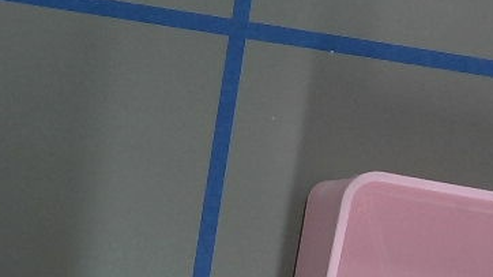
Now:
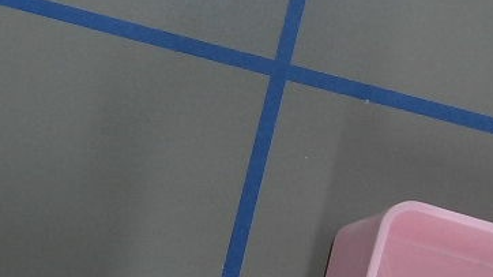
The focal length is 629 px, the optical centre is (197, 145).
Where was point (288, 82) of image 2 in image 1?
[247, 41]
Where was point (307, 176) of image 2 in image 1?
[275, 137]
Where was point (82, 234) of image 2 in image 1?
[52, 219]
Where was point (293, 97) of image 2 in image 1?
[254, 56]
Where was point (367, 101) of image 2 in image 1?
[332, 52]
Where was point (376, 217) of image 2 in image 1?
[342, 185]
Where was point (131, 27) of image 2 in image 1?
[77, 0]
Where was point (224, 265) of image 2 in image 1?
[198, 235]
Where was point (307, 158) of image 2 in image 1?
[274, 119]
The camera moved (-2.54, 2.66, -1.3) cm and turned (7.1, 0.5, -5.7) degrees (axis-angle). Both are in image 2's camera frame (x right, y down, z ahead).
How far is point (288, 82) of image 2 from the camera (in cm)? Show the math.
Same point in image 1: (247, 41)
Lens distortion: small
Without the rotation = (247, 41) rotated by (-7.1, -0.5, 5.7) degrees = (247, 125)
Parallax in y = 125 - 82 = 43 px
Pixels from centre = 125 - 145 = -20 px
Depth = (focal length · move down - pixels from centre · move ahead) / parallax = (629 · 2.66 - (-20) · (-1.3)) / 43 = (1673.14 - 26) / 43 = 1647.14 / 43 = 38.3 cm
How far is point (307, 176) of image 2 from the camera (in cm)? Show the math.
Same point in image 1: (275, 137)
Lens distortion: small
Without the rotation = (275, 137) rotated by (-7.1, -0.5, 5.7) degrees = (266, 223)
Parallax in y = 223 - 176 = 47 px
Pixels from centre = 223 - 145 = 78 px
Depth = (focal length · move down - pixels from centre · move ahead) / parallax = (629 · 2.66 - 78 · (-1.3)) / 47 = (1673.14 - (-101.4)) / 47 = 1774.54 / 47 = 37.8 cm
